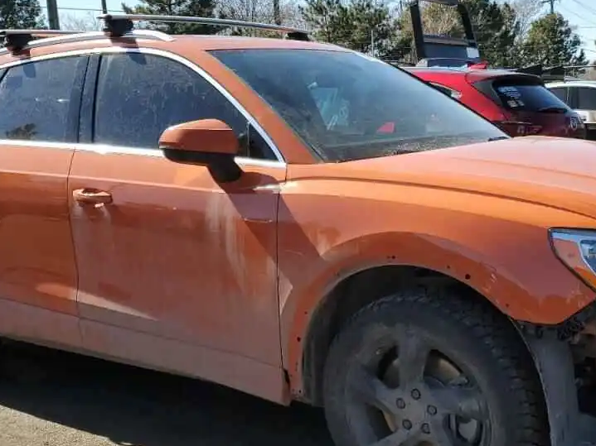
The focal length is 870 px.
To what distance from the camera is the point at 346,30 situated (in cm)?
3985

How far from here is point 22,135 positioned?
462 cm

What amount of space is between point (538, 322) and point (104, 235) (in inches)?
82.6

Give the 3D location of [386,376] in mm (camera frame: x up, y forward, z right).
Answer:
(-579, 3259, 335)

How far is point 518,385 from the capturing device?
2.87m

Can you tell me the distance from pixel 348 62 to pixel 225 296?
1513 millimetres

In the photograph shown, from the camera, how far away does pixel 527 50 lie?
4689 centimetres

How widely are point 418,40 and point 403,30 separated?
29.5m

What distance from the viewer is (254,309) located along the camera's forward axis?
352cm

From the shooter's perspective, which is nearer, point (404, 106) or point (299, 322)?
point (299, 322)

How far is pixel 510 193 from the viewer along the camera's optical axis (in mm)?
2950

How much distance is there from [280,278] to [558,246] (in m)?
1.12

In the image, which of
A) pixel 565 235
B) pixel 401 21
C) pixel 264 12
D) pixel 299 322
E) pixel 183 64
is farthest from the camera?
pixel 264 12

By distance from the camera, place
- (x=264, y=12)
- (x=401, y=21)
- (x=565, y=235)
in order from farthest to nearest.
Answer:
(x=264, y=12)
(x=401, y=21)
(x=565, y=235)

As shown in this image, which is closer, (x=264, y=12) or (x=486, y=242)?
(x=486, y=242)

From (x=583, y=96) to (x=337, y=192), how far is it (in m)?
14.2

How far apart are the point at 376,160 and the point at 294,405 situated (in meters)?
1.66

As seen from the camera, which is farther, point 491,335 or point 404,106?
point 404,106

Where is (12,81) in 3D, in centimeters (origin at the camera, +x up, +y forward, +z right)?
(76, 483, -153)

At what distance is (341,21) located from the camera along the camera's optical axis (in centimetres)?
4008

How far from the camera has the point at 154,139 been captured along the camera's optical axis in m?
4.02

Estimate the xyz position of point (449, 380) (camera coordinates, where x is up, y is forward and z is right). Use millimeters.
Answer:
(-563, 3074, 542)

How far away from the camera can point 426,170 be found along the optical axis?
10.6ft
